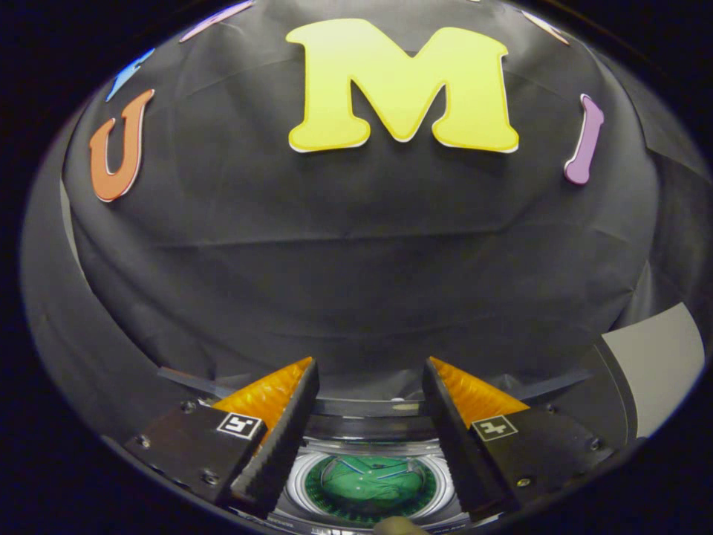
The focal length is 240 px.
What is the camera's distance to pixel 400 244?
418mm

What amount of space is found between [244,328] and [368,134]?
0.58m

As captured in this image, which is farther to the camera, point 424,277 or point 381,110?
point 424,277

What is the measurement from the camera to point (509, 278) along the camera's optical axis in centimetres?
47.8

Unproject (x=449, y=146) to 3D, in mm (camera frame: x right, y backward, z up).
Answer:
(139, -304, 216)

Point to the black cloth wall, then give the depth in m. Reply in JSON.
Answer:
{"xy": [370, 260], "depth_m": 0.438}

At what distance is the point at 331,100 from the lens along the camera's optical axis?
26.1 centimetres

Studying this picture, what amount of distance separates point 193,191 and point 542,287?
2.766 ft

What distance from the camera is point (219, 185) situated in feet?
1.11

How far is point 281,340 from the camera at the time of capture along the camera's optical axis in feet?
1.96

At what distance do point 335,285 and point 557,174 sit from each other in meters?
0.54

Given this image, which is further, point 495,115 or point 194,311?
point 194,311

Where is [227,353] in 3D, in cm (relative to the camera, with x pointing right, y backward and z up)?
(-43.1, -65.5, -31.8)

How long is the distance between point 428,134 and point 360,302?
38.8 cm

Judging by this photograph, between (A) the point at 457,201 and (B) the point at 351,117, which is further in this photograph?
(A) the point at 457,201

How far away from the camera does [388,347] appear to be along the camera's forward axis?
620 mm

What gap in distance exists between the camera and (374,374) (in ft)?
2.39

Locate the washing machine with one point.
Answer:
[370,475]

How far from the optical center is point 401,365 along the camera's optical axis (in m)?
0.69

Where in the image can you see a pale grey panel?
[660, 364]
